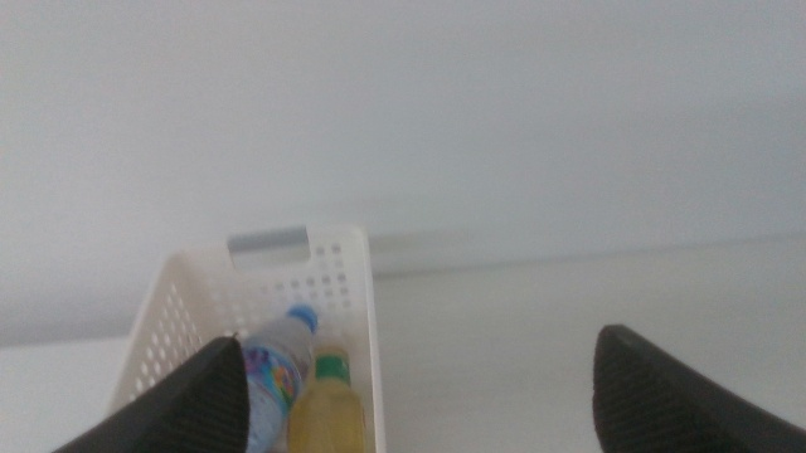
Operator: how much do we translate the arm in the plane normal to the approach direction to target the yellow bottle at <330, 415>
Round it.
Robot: Go 6 cm left and 23 cm down.
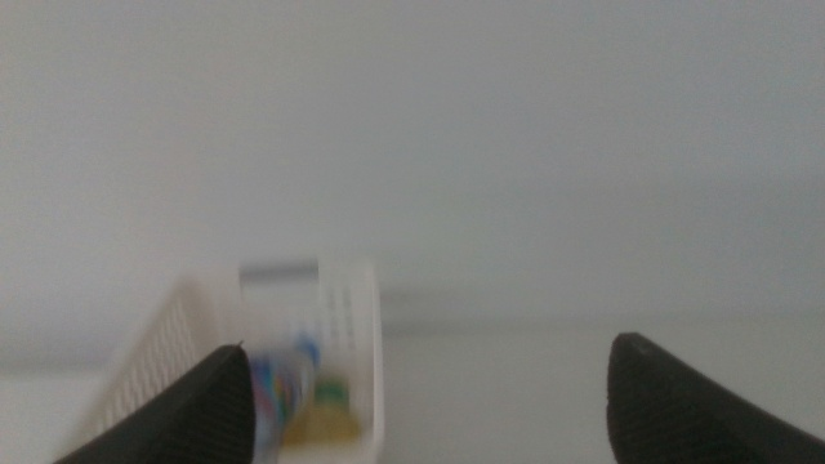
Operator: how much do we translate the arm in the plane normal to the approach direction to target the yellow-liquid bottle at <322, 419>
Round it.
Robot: Go 8 cm left and 25 cm down.
